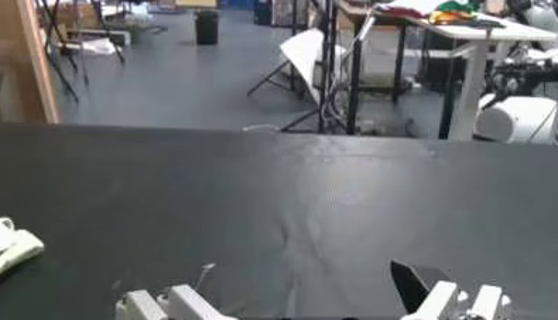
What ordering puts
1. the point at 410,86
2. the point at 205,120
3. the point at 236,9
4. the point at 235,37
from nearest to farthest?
the point at 205,120
the point at 410,86
the point at 235,37
the point at 236,9

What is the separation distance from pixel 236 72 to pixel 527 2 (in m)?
2.48

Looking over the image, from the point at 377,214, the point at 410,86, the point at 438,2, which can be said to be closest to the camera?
the point at 377,214

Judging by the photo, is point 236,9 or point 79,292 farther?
point 236,9

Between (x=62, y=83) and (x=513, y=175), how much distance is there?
356.5cm

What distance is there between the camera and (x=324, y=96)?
234.8 centimetres

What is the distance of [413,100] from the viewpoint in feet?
11.29

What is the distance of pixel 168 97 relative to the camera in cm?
345.5

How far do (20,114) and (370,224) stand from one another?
1163mm

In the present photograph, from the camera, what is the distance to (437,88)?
12.286 feet

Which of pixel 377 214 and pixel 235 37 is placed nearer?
pixel 377 214

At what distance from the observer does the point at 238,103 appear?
3.37m

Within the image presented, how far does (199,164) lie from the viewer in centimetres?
55.2

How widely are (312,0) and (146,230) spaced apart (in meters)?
3.61

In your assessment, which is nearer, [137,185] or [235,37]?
[137,185]

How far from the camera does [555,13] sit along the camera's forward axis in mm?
2359

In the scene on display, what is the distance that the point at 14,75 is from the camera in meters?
1.22

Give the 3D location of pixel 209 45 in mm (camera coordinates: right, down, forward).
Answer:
(-767, -1266, 5169)

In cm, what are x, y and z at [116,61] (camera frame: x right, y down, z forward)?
(-155.1, -94.2, 444.9)

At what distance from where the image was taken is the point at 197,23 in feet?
17.15

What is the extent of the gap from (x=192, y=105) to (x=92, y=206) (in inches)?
115.25

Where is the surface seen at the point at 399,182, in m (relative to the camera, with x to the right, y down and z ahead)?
(0.134, 0.025, 0.517)

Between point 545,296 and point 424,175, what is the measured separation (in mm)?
207
